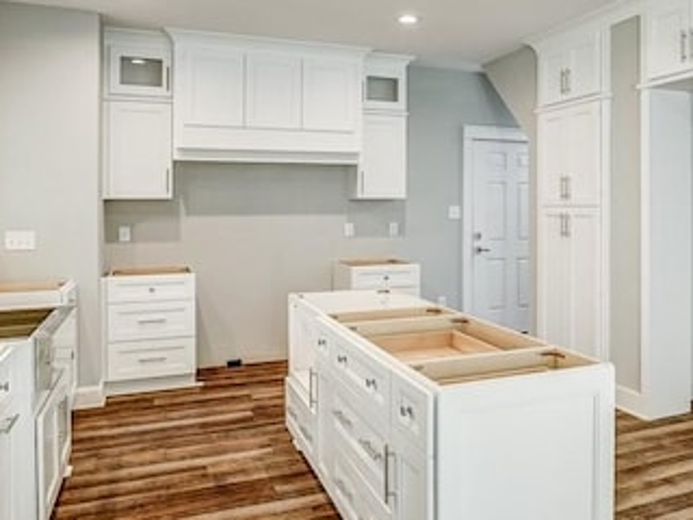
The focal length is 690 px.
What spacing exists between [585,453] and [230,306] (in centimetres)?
437

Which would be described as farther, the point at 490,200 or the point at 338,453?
the point at 490,200

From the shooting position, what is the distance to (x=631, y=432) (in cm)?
383

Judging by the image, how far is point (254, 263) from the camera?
6035 millimetres

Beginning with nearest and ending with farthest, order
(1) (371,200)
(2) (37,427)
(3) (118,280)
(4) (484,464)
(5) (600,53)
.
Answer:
(4) (484,464), (2) (37,427), (5) (600,53), (3) (118,280), (1) (371,200)

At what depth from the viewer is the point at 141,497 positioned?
11.1 ft

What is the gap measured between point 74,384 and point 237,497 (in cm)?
197

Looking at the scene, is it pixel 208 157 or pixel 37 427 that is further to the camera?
pixel 208 157

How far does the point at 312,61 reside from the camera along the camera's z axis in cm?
555

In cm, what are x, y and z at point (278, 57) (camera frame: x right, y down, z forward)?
(-50, -157, 549)

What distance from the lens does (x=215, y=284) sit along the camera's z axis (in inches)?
235

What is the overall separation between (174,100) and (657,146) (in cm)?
344

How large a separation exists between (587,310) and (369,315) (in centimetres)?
207

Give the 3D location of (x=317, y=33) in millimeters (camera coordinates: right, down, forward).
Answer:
(-192, -1666, 5170)

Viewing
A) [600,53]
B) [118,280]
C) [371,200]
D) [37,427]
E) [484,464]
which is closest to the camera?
[484,464]

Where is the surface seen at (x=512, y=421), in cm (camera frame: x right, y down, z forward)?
(47, 45, 188)

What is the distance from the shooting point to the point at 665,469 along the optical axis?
10.7ft

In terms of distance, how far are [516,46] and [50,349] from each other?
3.90 m

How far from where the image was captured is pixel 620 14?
407 centimetres

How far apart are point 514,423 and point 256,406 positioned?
3142 mm

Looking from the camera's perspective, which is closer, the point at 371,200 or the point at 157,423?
the point at 157,423

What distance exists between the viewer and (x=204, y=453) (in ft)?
12.9

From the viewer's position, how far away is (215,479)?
3535mm
